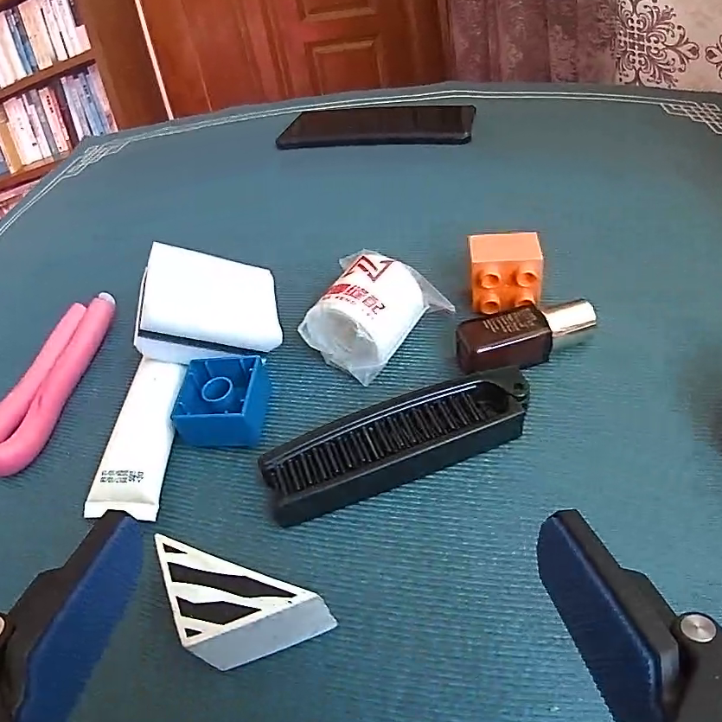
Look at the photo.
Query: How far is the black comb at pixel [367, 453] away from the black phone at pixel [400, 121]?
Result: 13.1 inches
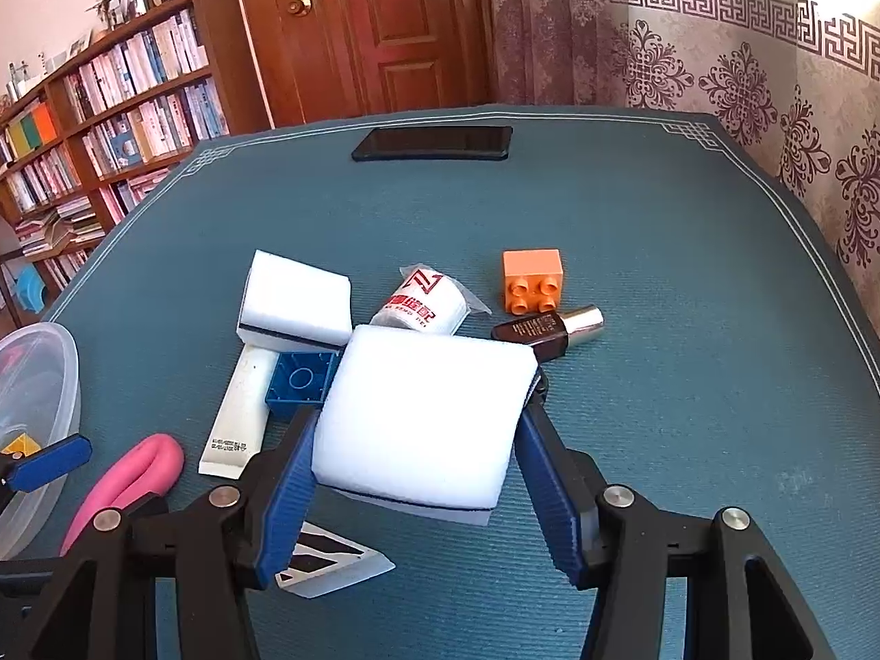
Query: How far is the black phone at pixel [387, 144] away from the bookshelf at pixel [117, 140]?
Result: 55.0 inches
